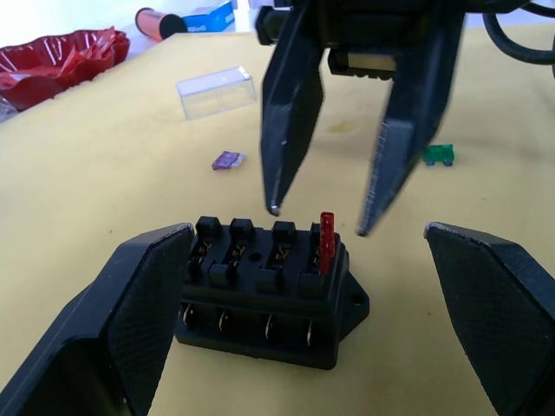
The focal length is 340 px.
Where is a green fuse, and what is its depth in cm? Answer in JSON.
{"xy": [444, 156], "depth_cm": 20.3}
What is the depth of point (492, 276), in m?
0.07
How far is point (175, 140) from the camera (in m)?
0.28
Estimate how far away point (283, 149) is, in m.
0.11
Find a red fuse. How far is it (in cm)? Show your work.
Pixel: (326, 217)
Edges: (327, 212), (327, 274)
Size in the image = 274 - 212 = 62 px
Physical size ~ 2.3 cm
Depth = focal length * physical size / size in the image = 340 * 2.3 / 62 = 12.6 cm
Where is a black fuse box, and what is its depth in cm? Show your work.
Pixel: (258, 299)
Edges: (265, 358), (288, 222)
Size in the image = sqrt((288 - 265)**2 + (358 - 222)**2) = 138 px
Physical size ~ 5.3 cm
Depth = focal length * physical size / size in the image = 340 * 5.3 / 138 = 13.1 cm
